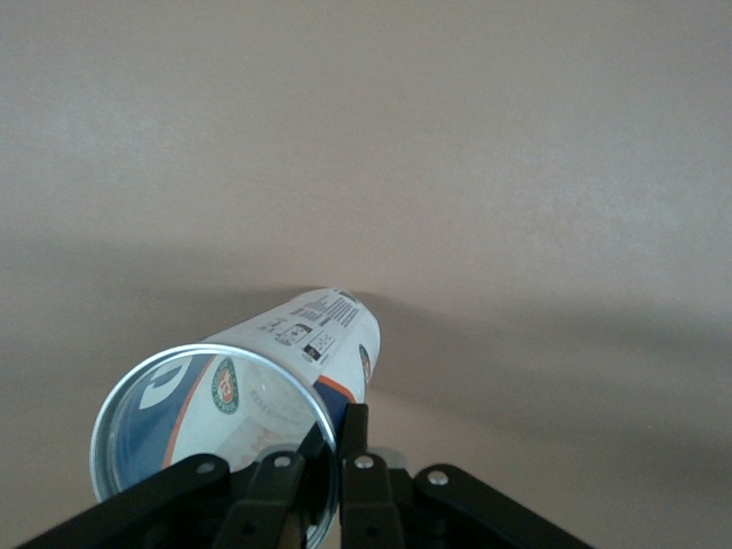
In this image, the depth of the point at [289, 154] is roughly 34 cm.
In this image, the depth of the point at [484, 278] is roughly 35 cm.
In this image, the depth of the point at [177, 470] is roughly 11 cm.
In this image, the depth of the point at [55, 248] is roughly 34 cm.
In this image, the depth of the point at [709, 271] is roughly 35 cm.
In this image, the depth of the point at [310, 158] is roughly 34 cm.
